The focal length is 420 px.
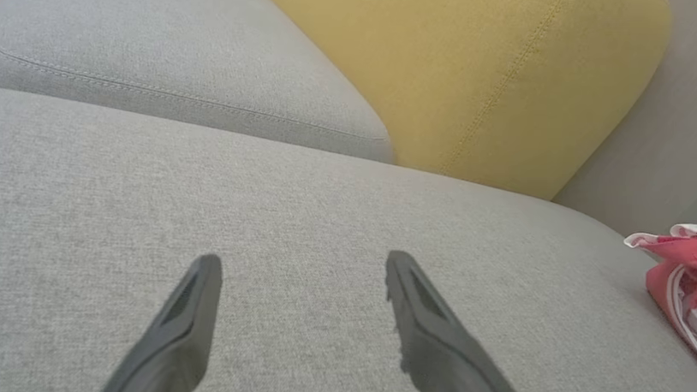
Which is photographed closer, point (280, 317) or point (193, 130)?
point (280, 317)

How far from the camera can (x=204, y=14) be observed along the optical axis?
2.073 feet

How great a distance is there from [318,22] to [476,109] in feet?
1.774

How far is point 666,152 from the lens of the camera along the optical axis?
0.705 m

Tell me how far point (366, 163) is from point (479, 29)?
333 mm

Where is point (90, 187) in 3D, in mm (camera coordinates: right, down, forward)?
(-135, -5, 205)

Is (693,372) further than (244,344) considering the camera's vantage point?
Yes

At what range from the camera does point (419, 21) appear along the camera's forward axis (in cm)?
72.5

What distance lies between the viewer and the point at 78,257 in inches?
6.47

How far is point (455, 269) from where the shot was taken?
0.292 metres

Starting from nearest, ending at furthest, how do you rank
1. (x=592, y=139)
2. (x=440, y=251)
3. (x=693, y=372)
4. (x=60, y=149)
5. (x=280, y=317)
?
(x=280, y=317)
(x=60, y=149)
(x=440, y=251)
(x=693, y=372)
(x=592, y=139)

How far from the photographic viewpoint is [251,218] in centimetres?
24.0

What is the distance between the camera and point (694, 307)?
0.363m

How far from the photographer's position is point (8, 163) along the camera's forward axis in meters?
0.195

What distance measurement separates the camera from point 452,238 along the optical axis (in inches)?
13.06

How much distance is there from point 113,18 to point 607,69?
0.662m

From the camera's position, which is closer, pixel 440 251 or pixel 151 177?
pixel 151 177

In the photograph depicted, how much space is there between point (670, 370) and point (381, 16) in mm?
701

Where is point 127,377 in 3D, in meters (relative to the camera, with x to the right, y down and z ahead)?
(-0.036, 0.030, 0.063)

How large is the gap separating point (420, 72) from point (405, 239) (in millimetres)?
469

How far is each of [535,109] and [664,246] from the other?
0.313 meters

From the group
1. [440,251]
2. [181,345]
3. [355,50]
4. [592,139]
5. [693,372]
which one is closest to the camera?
[181,345]

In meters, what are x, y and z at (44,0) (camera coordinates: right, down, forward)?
(-0.358, -0.233, 0.465)
